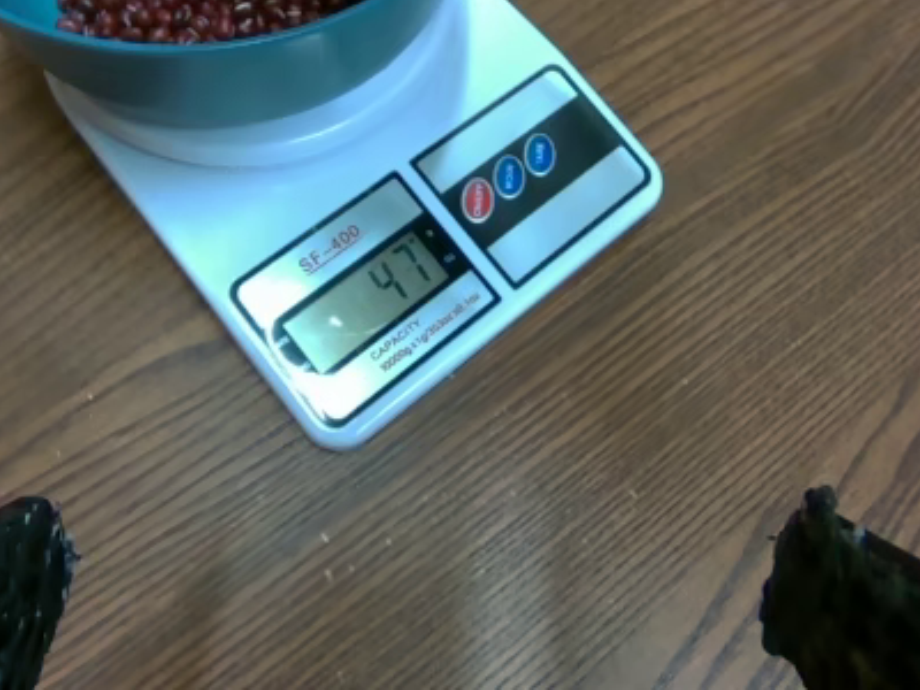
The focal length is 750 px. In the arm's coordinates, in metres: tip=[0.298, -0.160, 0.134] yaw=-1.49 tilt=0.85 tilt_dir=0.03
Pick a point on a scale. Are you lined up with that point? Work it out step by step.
Scale: at (212, 208)
Going straight down, the gripper lands at: (401, 565)
Gap right in the image: about -0.064 m
Gap up in the image: about 0.105 m
Image right, in the arm's axes = (cos(yaw), sin(yaw)) = (cos(-1.49), sin(-1.49)) = (0.081, -0.997)
Image up, in the arm's axes = (-sin(yaw), cos(yaw)) = (0.997, 0.081)
Move = gap right * image right + gap up * image up = -0.064 * (0.081, -0.997) + 0.105 * (0.997, 0.081) = (0.100, 0.072) m
Target = tip + move = (0.298, -0.160) + (0.100, 0.072) = (0.398, -0.088) m
Distance to move = sqrt(0.100^2 + 0.072^2) = 0.123 m
Lined up (within 0.02 m)? 0.123 >= 0.02, so no
